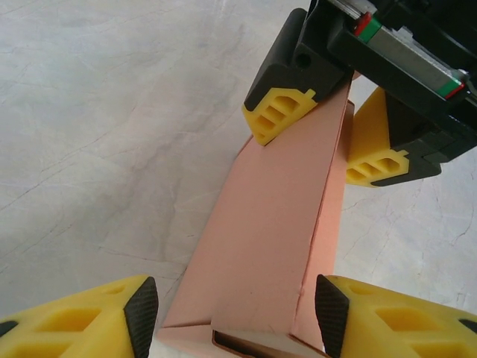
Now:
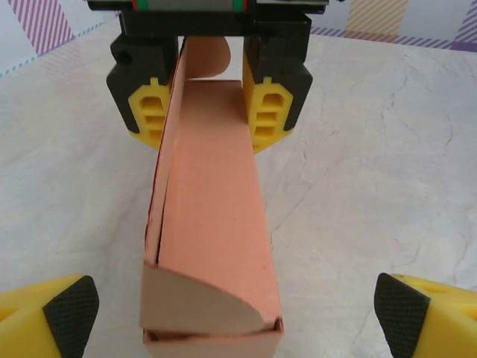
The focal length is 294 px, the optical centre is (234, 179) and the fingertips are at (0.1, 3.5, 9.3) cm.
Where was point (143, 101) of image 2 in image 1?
[282, 97]
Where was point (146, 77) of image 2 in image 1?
[305, 86]
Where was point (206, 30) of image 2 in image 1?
[398, 92]
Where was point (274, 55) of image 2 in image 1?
[432, 144]
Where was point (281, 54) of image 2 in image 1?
[438, 146]
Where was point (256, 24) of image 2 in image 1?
[443, 116]
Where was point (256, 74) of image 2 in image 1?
[399, 144]
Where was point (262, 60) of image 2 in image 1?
[419, 141]
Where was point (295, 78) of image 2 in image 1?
[425, 165]
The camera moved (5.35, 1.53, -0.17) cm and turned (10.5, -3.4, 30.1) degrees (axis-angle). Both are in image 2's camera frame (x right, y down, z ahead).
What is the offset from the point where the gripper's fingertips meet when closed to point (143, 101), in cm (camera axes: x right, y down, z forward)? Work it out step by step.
Same point in image 1: (282, 97)
Lens distortion: small
Without the rotation = (282, 97) rotated by (-10.5, 3.4, -30.1) degrees = (264, 133)
Disparity in x = 264 - 143 = 121 px
Pixels from centre = 264 - 234 = 30 px
Depth = (focal length * move right - pixels from centre * move ahead) / disparity = (294 * 5.35 - 30 * (-0.17)) / 121 = (1572.9 - (-5.1)) / 121 = 1578 / 121 = 13.0 cm
Right of the camera = (x - centre x) * depth / focal length = (143 - 234) * 13.0 / 294 = -4.0 cm
Down from the camera = (y - centre y) * depth / focal length = (101 - 179) * 13.0 / 294 = -3.4 cm
From the fingertips = (right, down, depth) - fingertips = (-4.0, -3.4, 13.0) - (0.1, 3.5, 9.3) = (-4.1, -6.9, 3.7) cm
Between the fingers? no
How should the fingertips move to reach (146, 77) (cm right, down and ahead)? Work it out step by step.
Same point in image 1: (305, 86)
Lens distortion: small
Without the rotation = (305, 86) rotated by (-10.5, 3.4, -30.1) degrees = (278, 113)
Disparity in x = 278 - 146 = 132 px
Pixels from centre = 278 - 234 = 44 px
Depth = (focal length * move right - pixels from centre * move ahead) / disparity = (294 * 5.35 - 44 * (-0.17)) / 132 = (1572.9 - (-7.48)) / 132 = 1580.38 / 132 = 12.0 cm
Right of the camera = (x - centre x) * depth / focal length = (146 - 234) * 12.0 / 294 = -3.6 cm
Down from the camera = (y - centre y) * depth / focal length = (77 - 179) * 12.0 / 294 = -4.2 cm
From the fingertips = (right, down, depth) - fingertips = (-3.6, -4.2, 12.0) - (0.1, 3.5, 9.3) = (-3.7, -7.7, 2.7) cm
Between the fingers? no
